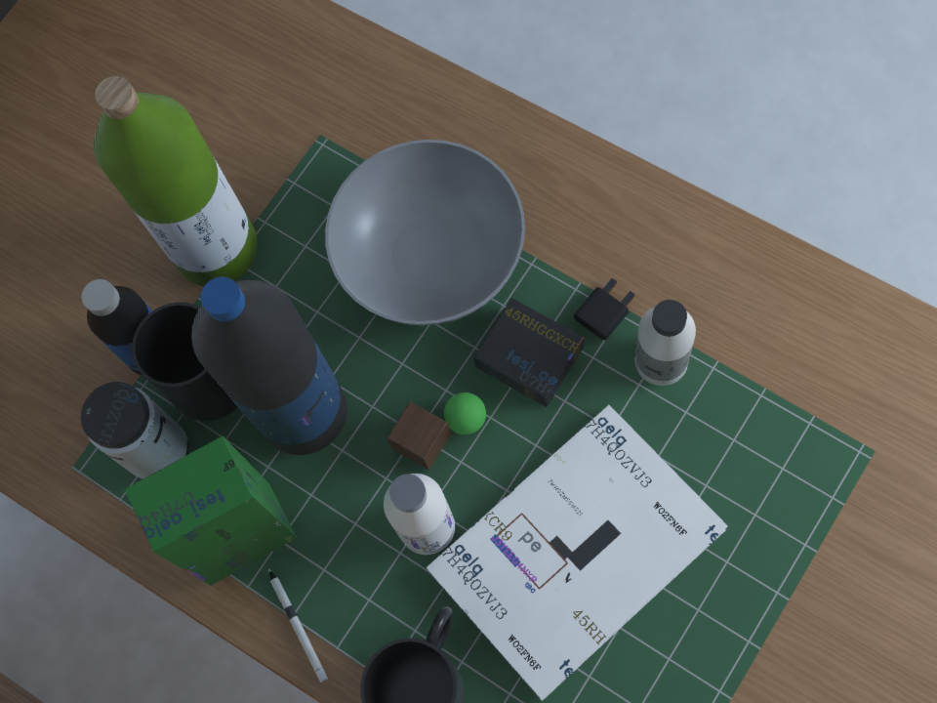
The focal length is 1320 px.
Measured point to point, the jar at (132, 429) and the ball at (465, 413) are 0.30 m apart.
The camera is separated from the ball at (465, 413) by 1.23 m.
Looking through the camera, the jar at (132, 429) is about 1.15 m away.
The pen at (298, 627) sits 1.21 m from the camera.
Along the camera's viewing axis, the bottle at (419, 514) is 1.11 m out.
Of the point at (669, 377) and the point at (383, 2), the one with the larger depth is the point at (383, 2).
